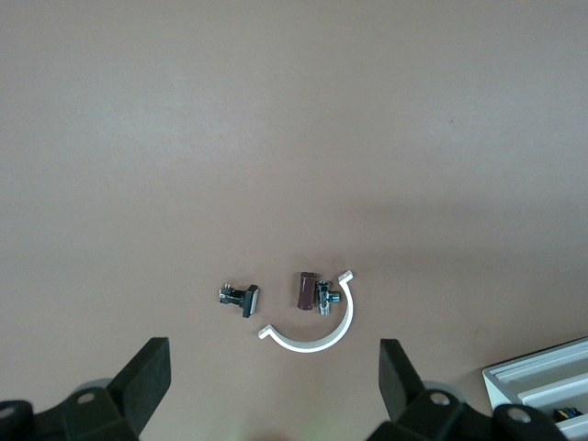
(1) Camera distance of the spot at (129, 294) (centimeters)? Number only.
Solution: 63.2
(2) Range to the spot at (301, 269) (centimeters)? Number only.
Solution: 63.0
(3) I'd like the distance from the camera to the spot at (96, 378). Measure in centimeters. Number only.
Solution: 66.0
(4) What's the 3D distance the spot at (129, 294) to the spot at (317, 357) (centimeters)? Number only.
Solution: 36.1
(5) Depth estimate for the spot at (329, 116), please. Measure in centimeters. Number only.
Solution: 58.5
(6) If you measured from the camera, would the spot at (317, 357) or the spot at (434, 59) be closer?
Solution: spot at (434, 59)
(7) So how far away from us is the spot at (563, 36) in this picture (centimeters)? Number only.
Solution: 56.9
